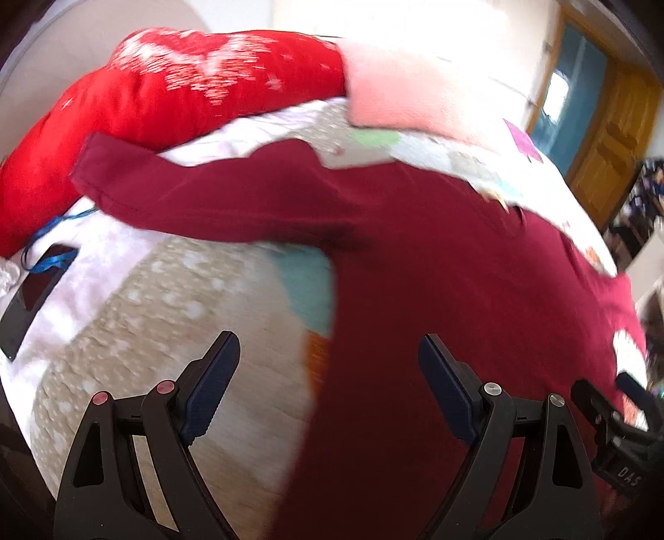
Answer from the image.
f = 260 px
> Can you tell how far the maroon long-sleeved shirt at pixel <436, 291> is from the camera?
(a) 0.404 meters
(b) 0.879 meters
(c) 0.185 meters
(d) 0.085 meters
(c)
> Where along the depth axis is the red bolster at pixel <166, 95>, counting from the camera?
(a) 1.255 meters
(b) 0.421 meters
(c) 0.727 meters
(d) 0.244 meters
(d)
> What is the depth value of point <134, 215>?
(a) 0.224 meters
(b) 0.441 meters
(a)
> Tell me whether point <525, 241> is closer to the camera than point <484, 399>.
(a) No
(b) Yes
(a)
> Checking: how far is point <538, 212> from my camera right now?
(a) 0.571 meters
(b) 0.320 meters
(c) 1.020 meters
(d) 0.179 meters
(b)
> Need the farther of point <433, 203> and point <315, 487> from the camera.
(a) point <433, 203>
(b) point <315, 487>
(a)
> I need the actual distance from the maroon long-sleeved shirt at pixel <436, 291> to the red bolster at pixel <166, 95>, not the on-screen one.
(a) 0.417 meters
(b) 0.828 meters
(a)
> Work out how far point <362, 393> is from the camera's viewpoint.
(a) 0.282 meters
(b) 0.134 meters
(b)
